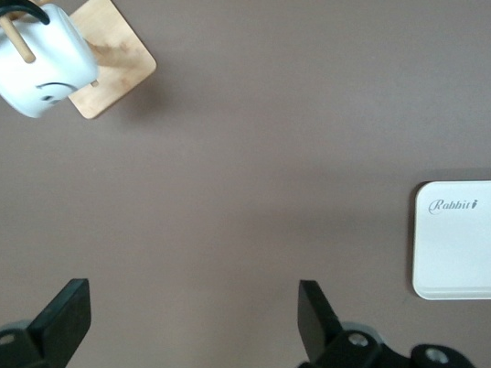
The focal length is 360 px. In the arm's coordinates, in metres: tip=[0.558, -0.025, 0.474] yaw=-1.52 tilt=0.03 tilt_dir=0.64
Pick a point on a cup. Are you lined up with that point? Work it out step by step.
Cup: at (33, 70)
Going straight down, the gripper lands at: (215, 181)
Gap right in the picture ~ -0.161 m
Gap up in the picture ~ 0.141 m
Picture right, in the arm's axes = (cos(yaw), sin(yaw)) = (cos(-1.52), sin(-1.52)) = (0.051, -0.999)
Picture up, in the arm's axes = (-sin(yaw), cos(yaw)) = (0.999, 0.051)
Move = gap right * picture right + gap up * picture up = -0.161 * (0.051, -0.999) + 0.141 * (0.999, 0.051) = (0.133, 0.168) m
Goal = tip + move = (0.558, -0.025) + (0.133, 0.168) = (0.691, 0.143) m
Distance to move = sqrt(0.133**2 + 0.168**2) = 0.214 m
Lined up (within 0.02 m)? 0.214 >= 0.02, so no
